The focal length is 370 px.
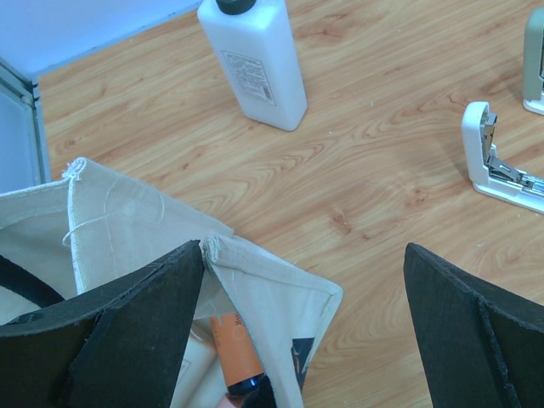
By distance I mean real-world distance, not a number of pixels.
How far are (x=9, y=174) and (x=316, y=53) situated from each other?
0.45m

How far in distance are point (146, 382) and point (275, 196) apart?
340 mm

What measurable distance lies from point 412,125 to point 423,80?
68 mm

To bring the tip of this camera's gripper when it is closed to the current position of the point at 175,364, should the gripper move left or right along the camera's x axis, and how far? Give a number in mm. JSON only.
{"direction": "left", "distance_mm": 43}

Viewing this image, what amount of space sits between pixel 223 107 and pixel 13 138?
32.6 cm

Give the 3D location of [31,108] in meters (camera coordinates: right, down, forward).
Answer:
(-0.380, -0.152, 0.619)

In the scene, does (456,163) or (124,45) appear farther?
(124,45)

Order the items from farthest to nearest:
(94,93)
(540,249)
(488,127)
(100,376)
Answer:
1. (94,93)
2. (540,249)
3. (488,127)
4. (100,376)

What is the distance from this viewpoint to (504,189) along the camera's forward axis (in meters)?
0.36

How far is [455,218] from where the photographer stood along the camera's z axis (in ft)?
1.23

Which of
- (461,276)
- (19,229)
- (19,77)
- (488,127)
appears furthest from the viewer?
(19,77)

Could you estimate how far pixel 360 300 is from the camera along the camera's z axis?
36.6 cm

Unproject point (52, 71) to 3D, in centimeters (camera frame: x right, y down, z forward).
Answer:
(-33.8, -20.5, 59.9)

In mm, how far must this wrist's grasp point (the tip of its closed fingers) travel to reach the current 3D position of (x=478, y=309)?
76

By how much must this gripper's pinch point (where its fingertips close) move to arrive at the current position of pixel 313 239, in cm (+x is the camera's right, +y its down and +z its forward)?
(3.3, 2.0, 25.3)

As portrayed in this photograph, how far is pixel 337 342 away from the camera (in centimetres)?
35.6

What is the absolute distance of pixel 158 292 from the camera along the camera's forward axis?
0.11 m

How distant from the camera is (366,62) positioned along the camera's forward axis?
476 mm

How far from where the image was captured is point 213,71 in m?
0.53

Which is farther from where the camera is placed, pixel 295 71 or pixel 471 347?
pixel 295 71

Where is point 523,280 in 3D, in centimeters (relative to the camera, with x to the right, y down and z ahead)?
(24.6, 7.5, 33.6)

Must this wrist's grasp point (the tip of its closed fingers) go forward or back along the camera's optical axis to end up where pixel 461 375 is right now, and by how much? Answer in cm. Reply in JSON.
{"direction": "back", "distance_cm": 5.8}

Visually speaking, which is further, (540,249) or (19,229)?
(540,249)

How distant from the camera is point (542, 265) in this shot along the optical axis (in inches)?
13.24

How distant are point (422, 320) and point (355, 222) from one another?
28.0 cm

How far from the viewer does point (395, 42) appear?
0.48 meters

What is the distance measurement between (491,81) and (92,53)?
0.58 meters
